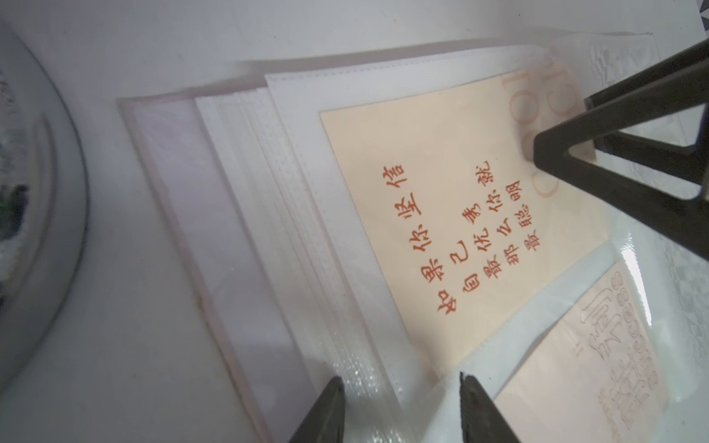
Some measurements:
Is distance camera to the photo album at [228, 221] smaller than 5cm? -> Nope
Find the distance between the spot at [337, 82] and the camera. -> About 11.5cm
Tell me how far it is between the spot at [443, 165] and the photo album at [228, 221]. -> About 9.3cm
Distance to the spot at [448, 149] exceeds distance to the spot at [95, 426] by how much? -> About 3.8cm
